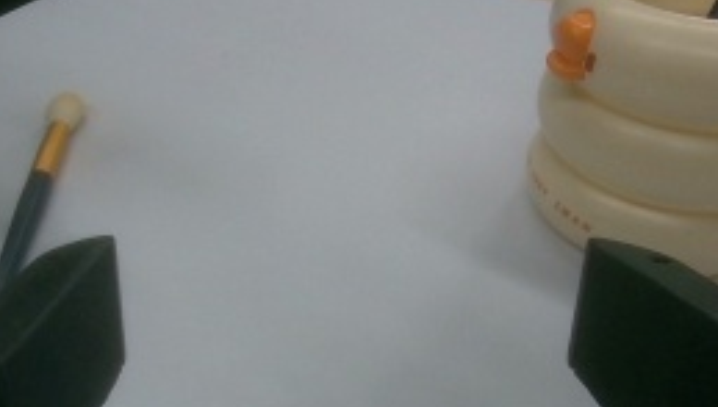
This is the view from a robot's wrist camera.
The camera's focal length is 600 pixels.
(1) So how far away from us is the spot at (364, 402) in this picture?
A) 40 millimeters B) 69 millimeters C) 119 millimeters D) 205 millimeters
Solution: D
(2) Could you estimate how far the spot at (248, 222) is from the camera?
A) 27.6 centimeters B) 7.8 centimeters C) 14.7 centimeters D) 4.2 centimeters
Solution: A
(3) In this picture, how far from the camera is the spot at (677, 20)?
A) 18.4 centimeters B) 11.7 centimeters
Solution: A
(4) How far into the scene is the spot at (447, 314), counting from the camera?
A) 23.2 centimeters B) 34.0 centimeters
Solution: A
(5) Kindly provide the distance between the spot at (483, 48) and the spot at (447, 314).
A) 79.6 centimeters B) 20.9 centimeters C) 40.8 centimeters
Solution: B
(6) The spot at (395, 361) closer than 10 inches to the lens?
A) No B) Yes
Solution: B
